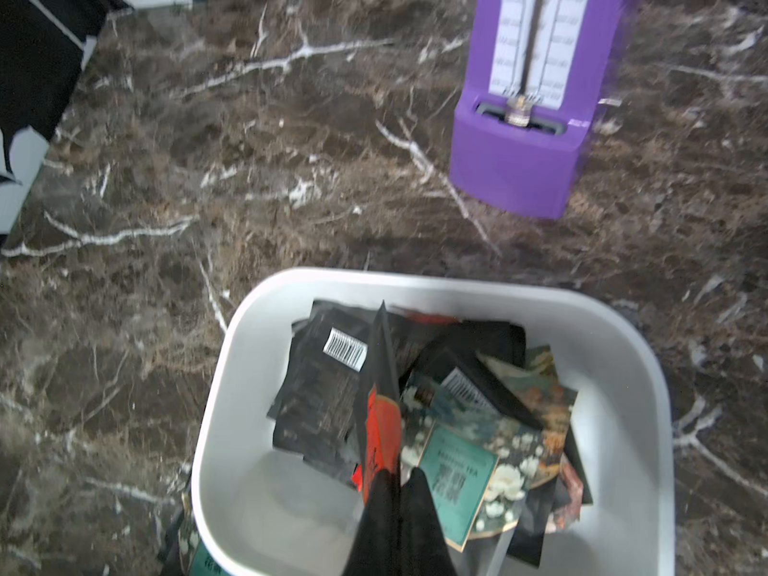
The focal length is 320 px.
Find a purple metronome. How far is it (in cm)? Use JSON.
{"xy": [521, 149], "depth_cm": 19.8}
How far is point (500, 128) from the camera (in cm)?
19.8
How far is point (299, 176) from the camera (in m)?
0.31
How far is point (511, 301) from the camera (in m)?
0.18
